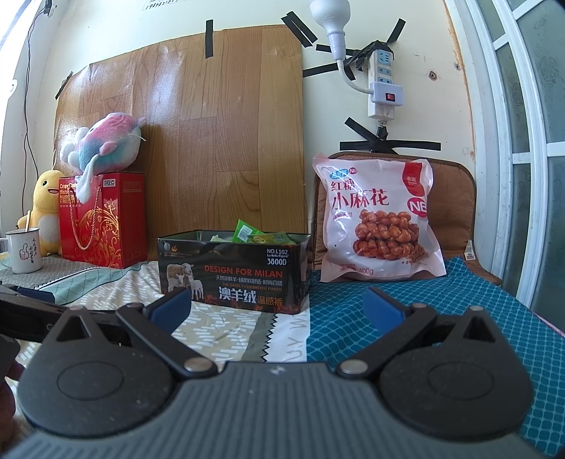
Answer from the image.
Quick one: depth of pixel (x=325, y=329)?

22.9 centimetres.

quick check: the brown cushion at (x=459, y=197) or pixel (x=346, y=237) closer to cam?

Pixel (x=346, y=237).

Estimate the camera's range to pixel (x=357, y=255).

38.2 centimetres.

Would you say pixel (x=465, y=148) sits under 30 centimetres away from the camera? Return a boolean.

False

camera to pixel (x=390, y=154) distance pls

47.7 centimetres.

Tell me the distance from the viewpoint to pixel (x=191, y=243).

31.5 centimetres.

